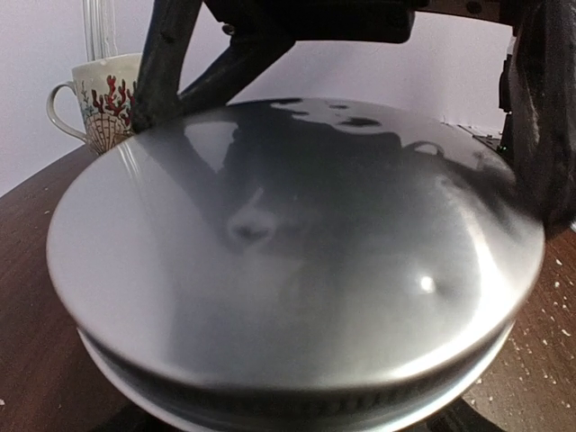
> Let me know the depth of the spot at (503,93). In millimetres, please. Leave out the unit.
323
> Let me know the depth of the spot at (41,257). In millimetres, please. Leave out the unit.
182
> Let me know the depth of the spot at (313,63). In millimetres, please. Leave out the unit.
517
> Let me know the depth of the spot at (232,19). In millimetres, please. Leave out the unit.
91
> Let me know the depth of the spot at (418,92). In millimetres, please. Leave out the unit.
531
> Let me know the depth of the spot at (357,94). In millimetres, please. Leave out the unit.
541
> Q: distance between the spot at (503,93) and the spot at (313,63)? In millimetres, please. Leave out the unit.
342
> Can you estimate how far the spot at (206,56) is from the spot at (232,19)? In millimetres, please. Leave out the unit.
517
